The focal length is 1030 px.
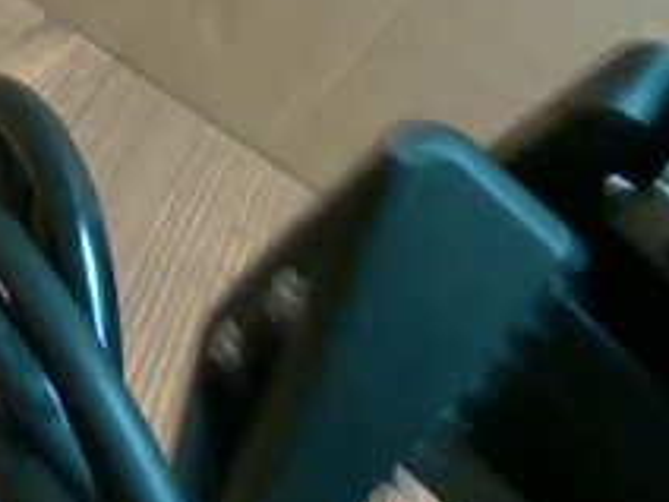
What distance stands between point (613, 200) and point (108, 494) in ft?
0.23

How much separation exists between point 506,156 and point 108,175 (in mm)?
646

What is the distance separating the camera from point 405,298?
0.10 m

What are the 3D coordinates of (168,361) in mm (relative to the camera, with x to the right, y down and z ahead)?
(-105, 70, 650)

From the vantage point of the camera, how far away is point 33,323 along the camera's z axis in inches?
3.20

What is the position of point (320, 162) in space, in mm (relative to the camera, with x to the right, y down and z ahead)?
(-15, -73, 881)

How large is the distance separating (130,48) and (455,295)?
0.78 meters

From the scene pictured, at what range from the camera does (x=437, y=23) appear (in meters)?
0.81

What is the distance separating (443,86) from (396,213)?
748mm

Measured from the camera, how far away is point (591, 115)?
0.12 metres

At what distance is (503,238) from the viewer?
0.331 feet

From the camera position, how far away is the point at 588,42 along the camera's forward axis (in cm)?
80.3

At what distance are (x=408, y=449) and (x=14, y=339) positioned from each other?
39 millimetres

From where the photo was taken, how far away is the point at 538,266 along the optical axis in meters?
0.10

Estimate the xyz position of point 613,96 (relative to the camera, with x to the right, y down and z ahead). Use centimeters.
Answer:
(2.7, -1.6, 11.6)

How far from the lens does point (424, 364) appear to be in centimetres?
9.9

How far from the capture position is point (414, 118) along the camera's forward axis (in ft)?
2.79

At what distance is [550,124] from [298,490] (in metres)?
0.05
